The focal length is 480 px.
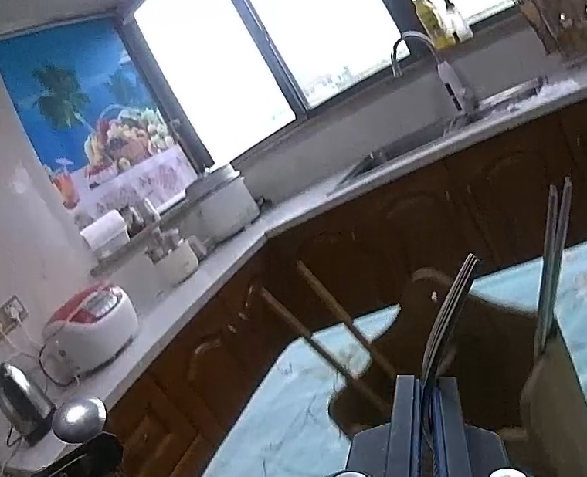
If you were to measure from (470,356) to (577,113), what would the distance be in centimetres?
104.4

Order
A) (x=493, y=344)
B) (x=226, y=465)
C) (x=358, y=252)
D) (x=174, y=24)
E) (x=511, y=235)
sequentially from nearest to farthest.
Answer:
(x=493, y=344) → (x=226, y=465) → (x=511, y=235) → (x=358, y=252) → (x=174, y=24)

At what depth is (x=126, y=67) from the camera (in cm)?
225.3

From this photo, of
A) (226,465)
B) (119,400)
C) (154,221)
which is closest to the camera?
(226,465)

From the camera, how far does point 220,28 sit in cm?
210.8

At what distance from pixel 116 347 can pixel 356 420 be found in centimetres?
115.3

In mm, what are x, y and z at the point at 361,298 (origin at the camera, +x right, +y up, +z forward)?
(221, -197, 1547)

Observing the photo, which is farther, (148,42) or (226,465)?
(148,42)

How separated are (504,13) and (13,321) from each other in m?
1.995

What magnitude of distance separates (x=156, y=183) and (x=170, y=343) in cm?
113.5

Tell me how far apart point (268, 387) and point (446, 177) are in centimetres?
85.2

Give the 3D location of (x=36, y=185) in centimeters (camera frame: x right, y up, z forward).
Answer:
(-102.6, 21.2, 166.7)

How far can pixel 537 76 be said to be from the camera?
4.759ft

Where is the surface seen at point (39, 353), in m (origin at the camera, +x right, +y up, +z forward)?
(-0.854, -0.347, 1.368)

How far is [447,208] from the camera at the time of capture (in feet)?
4.237

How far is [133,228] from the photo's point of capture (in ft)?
6.152

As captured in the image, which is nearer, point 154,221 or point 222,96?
point 154,221

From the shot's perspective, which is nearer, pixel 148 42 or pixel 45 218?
pixel 45 218

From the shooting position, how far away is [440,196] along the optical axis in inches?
50.81

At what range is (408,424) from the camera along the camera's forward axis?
9.5cm

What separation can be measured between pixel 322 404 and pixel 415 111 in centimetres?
148.0

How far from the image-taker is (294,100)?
207.1 cm

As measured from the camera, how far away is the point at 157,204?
2.134 meters
